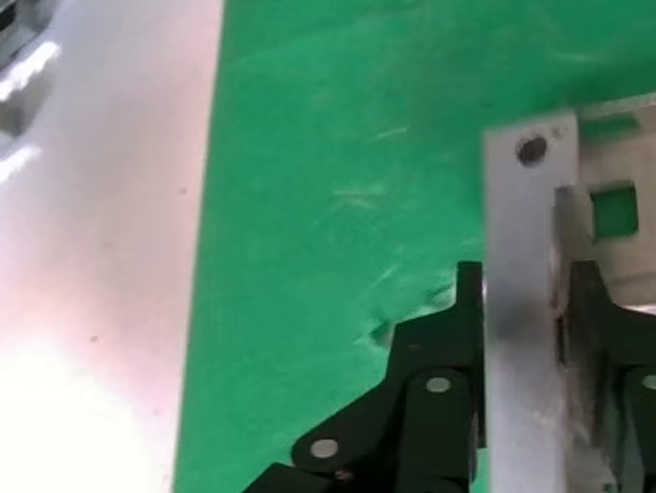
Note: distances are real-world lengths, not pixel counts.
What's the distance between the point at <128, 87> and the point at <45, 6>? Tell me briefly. Just about 142 millimeters.
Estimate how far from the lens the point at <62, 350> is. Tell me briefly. Close to 468 millimeters.
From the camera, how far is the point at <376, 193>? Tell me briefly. It's about 222 millimeters away.
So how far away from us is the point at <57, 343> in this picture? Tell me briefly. It's 474 millimeters away.
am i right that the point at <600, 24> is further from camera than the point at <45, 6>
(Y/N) N
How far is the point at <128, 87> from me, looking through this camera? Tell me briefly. About 518 millimeters from the camera.
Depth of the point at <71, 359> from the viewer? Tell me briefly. 462 millimeters.
